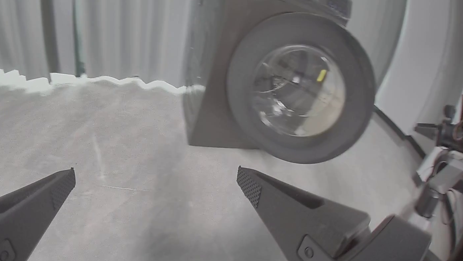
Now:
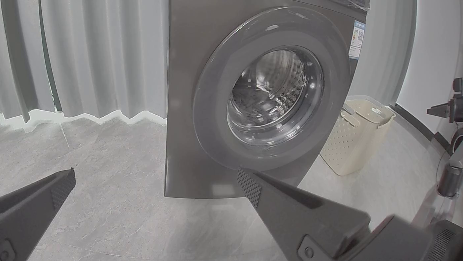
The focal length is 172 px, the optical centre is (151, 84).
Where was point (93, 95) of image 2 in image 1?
[117, 60]
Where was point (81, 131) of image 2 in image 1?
[104, 94]
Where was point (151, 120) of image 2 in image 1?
[164, 89]
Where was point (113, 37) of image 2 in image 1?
[142, 11]
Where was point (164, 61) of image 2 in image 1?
[185, 36]
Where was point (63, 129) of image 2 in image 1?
[86, 91]
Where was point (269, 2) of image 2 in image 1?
[284, 5]
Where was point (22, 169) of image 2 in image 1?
[52, 126]
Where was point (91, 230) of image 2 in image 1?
[132, 173]
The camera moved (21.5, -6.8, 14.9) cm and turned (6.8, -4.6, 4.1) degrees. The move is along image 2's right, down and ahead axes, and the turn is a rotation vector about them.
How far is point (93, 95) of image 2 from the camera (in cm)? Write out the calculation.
Same point in image 1: (117, 60)
Lens distortion: small
Without the rotation = (117, 60) rotated by (-6.8, 4.6, -4.1) degrees = (131, 83)
Shift in x = 131 − 93 = 38 px
Pixels from centre = 131 − 151 = -20 px
Depth = (focal length × move right − pixels from centre × move ahead) ÷ shift = (172 × 21.5 − (-20) × 14.9) ÷ 38 = (3698 − (-298)) ÷ 38 = 3996 ÷ 38 = 105.2 cm
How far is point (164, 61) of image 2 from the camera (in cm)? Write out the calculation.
Same point in image 1: (185, 36)
Lens distortion: small
Without the rotation = (185, 36) rotated by (-6.8, 4.6, -4.1) degrees = (196, 54)
Shift in x = 196 − 164 = 32 px
Pixels from centre = 196 − 151 = 45 px
Depth = (focal length × move right − pixels from centre × move ahead) ÷ shift = (172 × 21.5 − 45 × 14.9) ÷ 32 = (3698 − 670.5) ÷ 32 = 3027.5 ÷ 32 = 94.6 cm
